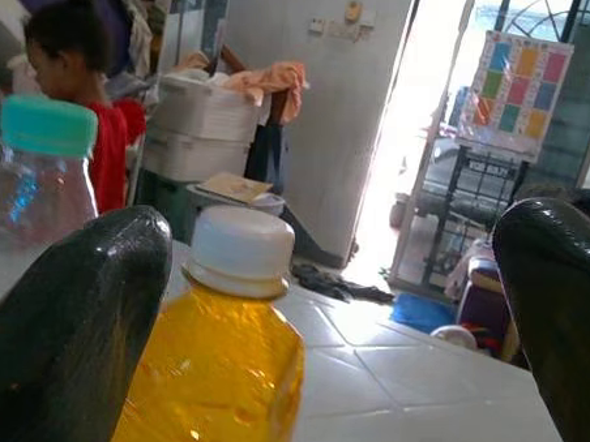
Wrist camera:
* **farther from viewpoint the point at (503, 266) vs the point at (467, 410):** the point at (467, 410)
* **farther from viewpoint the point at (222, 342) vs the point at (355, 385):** the point at (355, 385)
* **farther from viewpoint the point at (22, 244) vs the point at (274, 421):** the point at (22, 244)
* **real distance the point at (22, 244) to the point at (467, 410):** 0.433m
